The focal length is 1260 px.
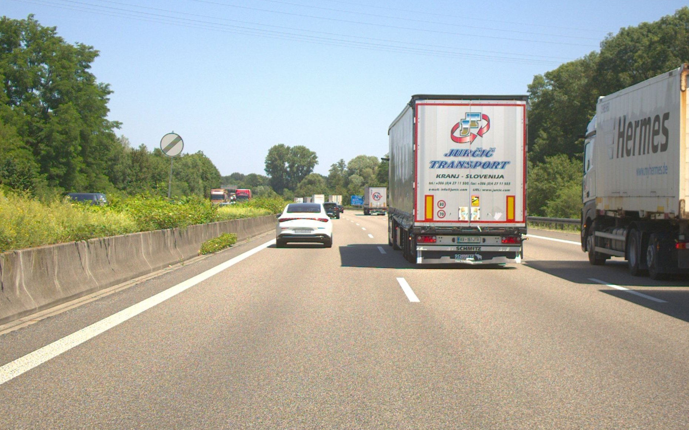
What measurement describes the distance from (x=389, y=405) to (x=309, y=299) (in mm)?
10304

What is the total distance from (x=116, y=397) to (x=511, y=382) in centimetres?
330

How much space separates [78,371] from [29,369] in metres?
0.47

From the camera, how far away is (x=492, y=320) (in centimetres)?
1621

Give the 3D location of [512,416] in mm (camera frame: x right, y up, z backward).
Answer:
(1203, -1439, -9072)

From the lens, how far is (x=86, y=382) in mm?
10524

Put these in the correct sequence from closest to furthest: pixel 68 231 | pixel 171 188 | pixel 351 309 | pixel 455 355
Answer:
pixel 455 355, pixel 351 309, pixel 68 231, pixel 171 188

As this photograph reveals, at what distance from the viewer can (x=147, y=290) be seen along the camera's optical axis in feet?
69.2

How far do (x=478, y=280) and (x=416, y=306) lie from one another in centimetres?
646

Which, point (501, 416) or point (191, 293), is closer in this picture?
point (501, 416)

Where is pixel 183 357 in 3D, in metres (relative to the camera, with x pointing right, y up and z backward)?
(-1.57, -1.38, -12.32)

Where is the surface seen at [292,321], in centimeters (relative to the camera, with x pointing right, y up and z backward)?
(-66, -134, -1601)

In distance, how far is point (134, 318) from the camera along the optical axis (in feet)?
53.1

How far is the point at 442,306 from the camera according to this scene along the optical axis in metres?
18.4

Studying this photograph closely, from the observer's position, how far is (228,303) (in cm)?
1878

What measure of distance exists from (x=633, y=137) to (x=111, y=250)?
37.7 feet

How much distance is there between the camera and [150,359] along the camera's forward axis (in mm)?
12091

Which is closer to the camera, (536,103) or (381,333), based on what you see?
(381,333)

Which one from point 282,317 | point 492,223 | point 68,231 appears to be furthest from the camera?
point 492,223

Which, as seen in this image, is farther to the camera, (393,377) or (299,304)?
(299,304)

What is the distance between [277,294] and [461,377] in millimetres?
9836

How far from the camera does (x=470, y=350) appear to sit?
508 inches

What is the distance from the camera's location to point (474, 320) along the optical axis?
1624 cm
